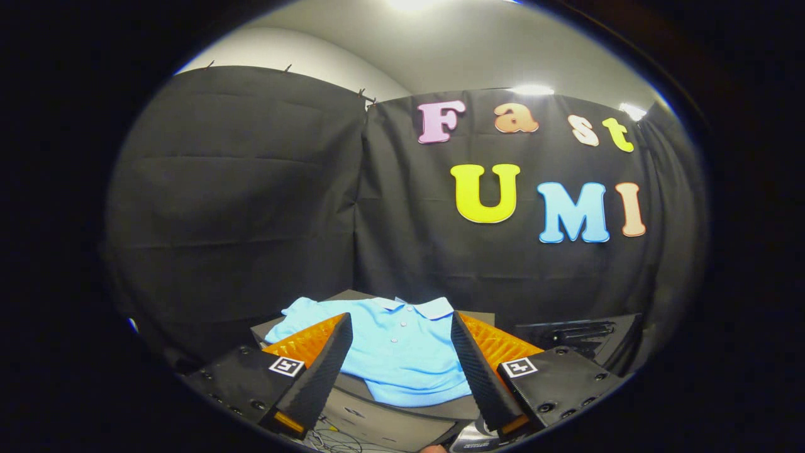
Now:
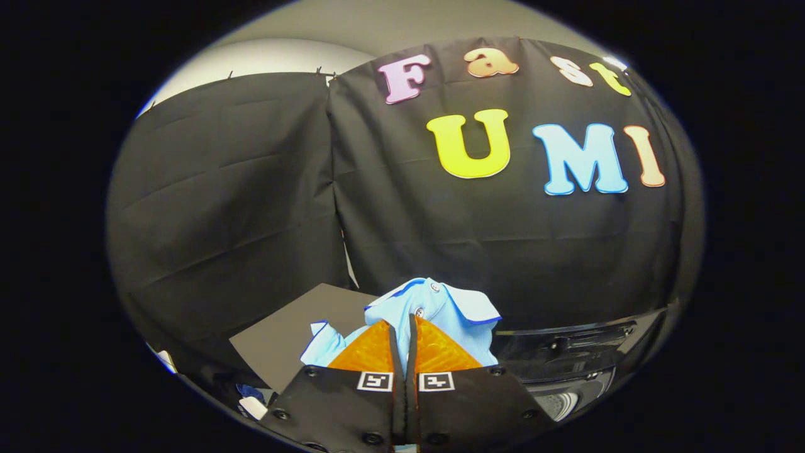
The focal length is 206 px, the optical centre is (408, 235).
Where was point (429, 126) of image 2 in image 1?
[452, 171]
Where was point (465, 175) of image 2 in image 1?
[475, 219]
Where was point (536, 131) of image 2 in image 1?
[540, 187]
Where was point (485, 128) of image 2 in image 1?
[499, 180]
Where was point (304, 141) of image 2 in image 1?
[338, 159]
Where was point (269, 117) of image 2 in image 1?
[313, 126]
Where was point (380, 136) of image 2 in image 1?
[407, 171]
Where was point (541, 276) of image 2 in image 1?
[527, 310]
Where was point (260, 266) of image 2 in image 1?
[268, 268]
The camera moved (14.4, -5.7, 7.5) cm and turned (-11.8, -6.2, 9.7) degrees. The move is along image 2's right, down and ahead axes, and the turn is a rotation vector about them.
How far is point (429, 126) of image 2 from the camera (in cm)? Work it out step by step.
Match in image 1: (452, 171)
Lens distortion: too large to triangulate
Depth ≈ 74.3 cm
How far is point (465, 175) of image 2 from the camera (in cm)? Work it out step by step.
Match in image 1: (475, 219)
Lens distortion: too large to triangulate
Depth ≈ 75.4 cm
